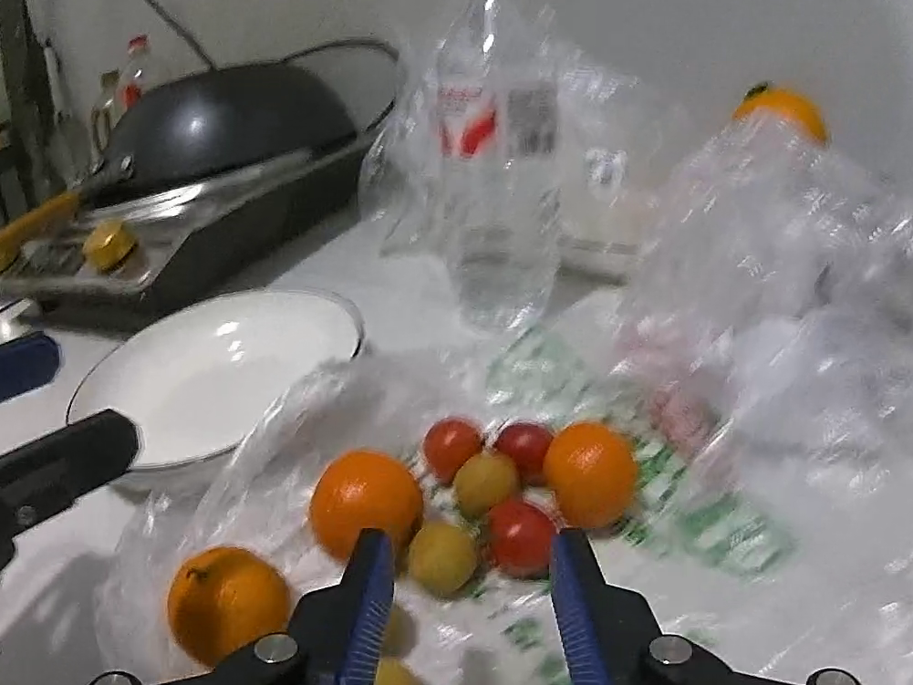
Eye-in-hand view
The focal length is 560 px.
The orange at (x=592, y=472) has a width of 3 cm.
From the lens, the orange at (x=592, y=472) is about 20 cm away.
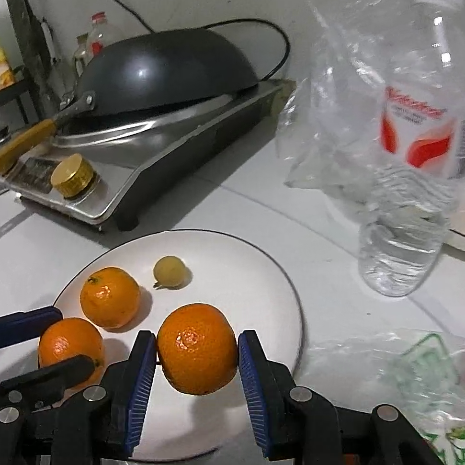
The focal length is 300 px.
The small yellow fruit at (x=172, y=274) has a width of 3 cm.
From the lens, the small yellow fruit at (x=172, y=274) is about 22 cm away.
